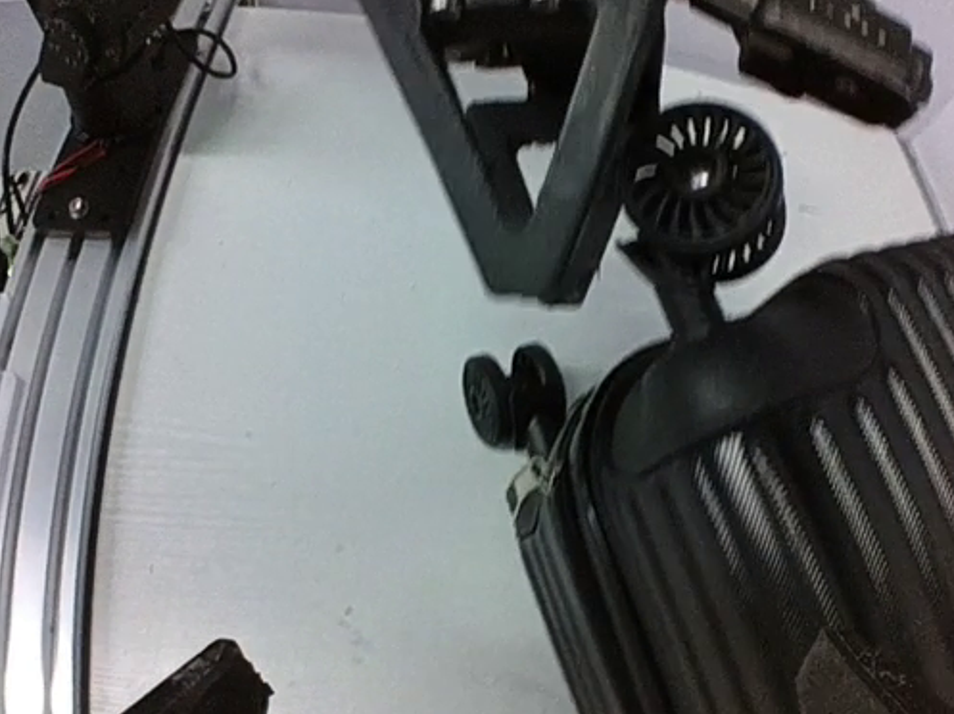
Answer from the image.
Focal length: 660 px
The luggage is where the large caster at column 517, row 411 has to end up. Which way does it move, left or right?
Right
moving the gripper 4 cm forward: do the fingertips end up short of the luggage? True or false?
True
If the robot picked up the large caster and carried it to the luggage, would that object end up farther from the camera or closer to it than where it started?
Closer
